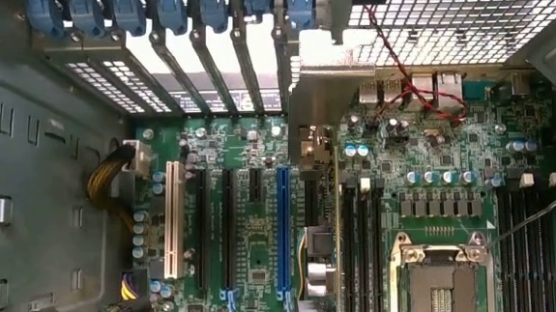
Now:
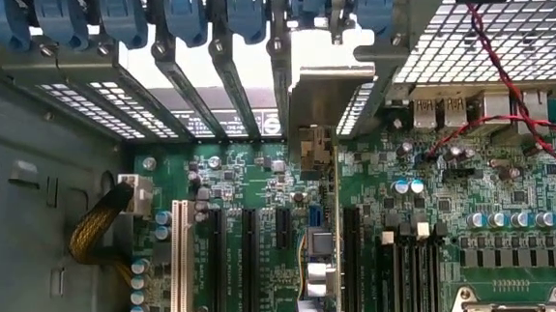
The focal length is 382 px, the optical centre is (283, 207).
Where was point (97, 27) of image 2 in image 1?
[110, 21]
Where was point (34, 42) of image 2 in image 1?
[66, 32]
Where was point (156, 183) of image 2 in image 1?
[153, 149]
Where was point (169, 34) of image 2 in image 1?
[161, 26]
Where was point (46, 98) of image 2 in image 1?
[71, 74]
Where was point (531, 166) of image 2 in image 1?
[456, 135]
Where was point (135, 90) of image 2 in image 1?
[137, 68]
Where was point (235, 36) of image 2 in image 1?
[207, 27]
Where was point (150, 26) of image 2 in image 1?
[148, 20]
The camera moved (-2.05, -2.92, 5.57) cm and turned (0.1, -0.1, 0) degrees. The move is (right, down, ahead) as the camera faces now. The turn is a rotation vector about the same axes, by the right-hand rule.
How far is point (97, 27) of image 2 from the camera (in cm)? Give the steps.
Match in image 1: (110, 21)
Lens distortion: small
With the camera's turn undone = (110, 21) rotated by (-0.1, 0.1, 0) degrees = (111, 22)
Shift in x = 111 - 97 = 14 px
Pixels from centre = 111 - 283 = -172 px
Depth = (focal length × move right - pixels from centre × move ahead) / shift = (382 × (-2.05) - (-172) × 5.57) / 14 = (-783.1 - (-958.04)) / 14 = 174.94 / 14 = 12.5 cm
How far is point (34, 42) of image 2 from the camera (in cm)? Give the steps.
Match in image 1: (66, 32)
Lens distortion: small
With the camera's turn undone = (66, 32) rotated by (-0.1, 0.1, 0) degrees = (67, 33)
Shift in x = 67 - 34 = 33 px
Pixels from centre = 67 - 283 = -216 px
Depth = (focal length × move right - pixels from centre × move ahead) / shift = (382 × (-2.05) - (-216) × 5.57) / 33 = (-783.1 - (-1203.12)) / 33 = 420.02 / 33 = 12.7 cm
